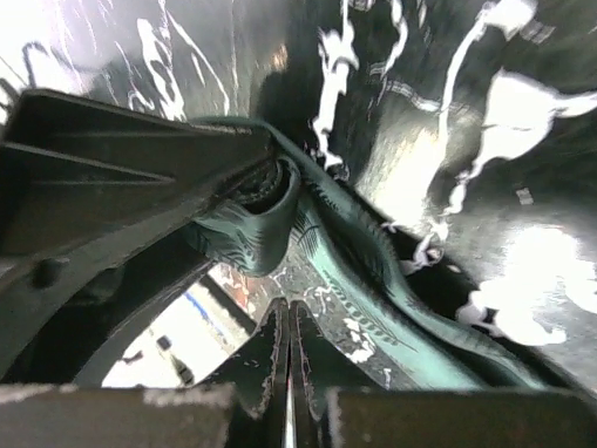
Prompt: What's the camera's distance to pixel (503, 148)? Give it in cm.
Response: roughly 9.8 cm

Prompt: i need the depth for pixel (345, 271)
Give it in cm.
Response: roughly 16.2 cm

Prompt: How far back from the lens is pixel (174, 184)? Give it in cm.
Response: roughly 14.3 cm

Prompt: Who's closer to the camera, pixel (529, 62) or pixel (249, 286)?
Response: pixel (529, 62)

